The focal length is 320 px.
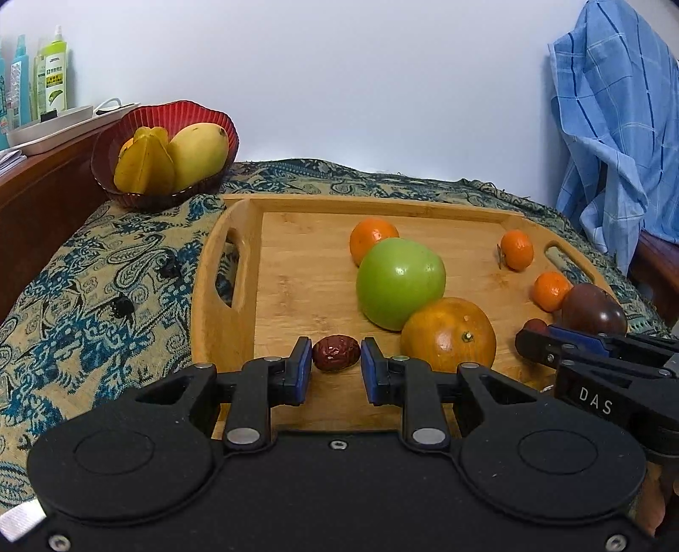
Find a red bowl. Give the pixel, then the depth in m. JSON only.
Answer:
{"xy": [169, 119], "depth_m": 0.427}

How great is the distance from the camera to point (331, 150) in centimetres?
61.7

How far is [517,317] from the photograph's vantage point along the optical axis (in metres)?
0.235

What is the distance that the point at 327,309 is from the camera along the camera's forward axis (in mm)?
221

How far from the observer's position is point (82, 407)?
0.441 ft

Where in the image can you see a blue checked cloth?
(615, 127)

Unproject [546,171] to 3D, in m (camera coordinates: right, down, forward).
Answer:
(0.544, -0.252, 0.669)

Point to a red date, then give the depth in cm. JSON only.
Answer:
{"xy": [335, 352], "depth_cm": 17.0}

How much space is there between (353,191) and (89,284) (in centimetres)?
35.4

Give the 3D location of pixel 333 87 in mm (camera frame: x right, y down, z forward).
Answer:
(-8, -349, 541)

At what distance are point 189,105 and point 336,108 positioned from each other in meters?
0.281

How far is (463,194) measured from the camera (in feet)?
1.720

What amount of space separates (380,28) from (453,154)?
0.313 meters

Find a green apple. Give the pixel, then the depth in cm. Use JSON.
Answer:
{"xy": [399, 282], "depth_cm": 18.5}

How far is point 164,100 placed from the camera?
0.509 meters

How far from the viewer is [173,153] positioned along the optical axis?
1.101ft

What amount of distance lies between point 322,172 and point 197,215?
0.231 metres

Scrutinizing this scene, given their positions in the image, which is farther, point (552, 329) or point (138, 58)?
point (138, 58)

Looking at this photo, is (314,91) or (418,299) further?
(314,91)

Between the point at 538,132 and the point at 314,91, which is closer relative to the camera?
the point at 314,91

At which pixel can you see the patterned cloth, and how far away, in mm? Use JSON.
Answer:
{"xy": [106, 271], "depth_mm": 240}

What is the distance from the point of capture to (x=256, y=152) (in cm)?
60.2

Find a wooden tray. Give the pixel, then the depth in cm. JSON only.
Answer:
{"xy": [296, 271], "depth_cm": 25.2}
